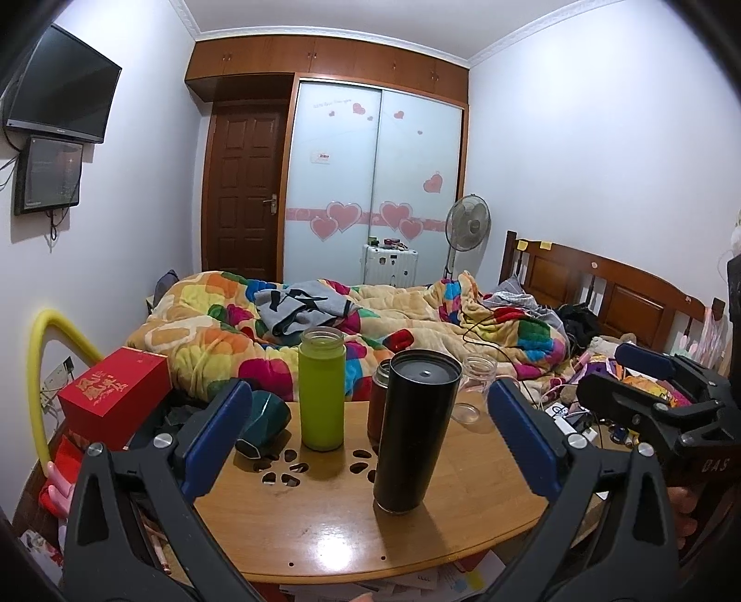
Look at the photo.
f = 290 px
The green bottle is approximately 2.3 inches in width.
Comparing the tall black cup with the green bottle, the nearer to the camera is the tall black cup.
